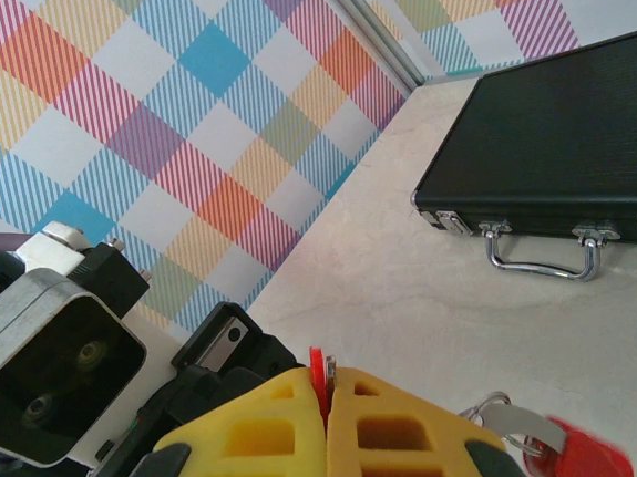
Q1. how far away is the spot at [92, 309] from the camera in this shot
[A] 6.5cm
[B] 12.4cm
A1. B

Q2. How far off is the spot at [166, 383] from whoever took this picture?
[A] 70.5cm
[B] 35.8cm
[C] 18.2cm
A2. C

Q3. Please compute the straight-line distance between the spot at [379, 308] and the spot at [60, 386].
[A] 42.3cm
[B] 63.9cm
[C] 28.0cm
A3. A

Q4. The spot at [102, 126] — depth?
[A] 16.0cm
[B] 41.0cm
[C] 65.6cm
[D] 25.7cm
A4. C

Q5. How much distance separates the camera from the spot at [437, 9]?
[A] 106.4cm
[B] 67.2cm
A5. B

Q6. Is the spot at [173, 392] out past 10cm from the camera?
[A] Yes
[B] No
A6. A

